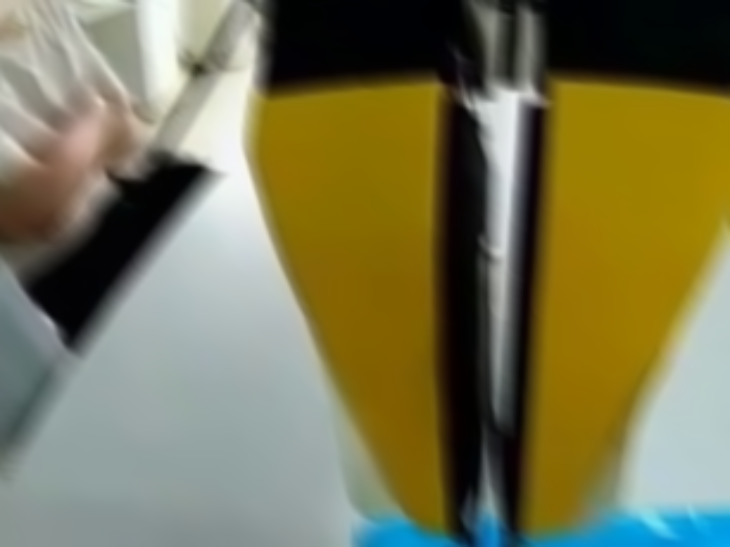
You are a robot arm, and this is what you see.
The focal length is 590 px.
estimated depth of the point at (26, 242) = 698 millimetres.
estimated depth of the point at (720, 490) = 194 millimetres.
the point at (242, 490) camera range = 221 millimetres.
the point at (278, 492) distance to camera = 219 millimetres.
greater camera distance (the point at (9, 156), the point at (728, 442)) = The point at (9, 156).
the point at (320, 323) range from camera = 58 millimetres.
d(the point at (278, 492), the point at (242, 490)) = 15 millimetres.
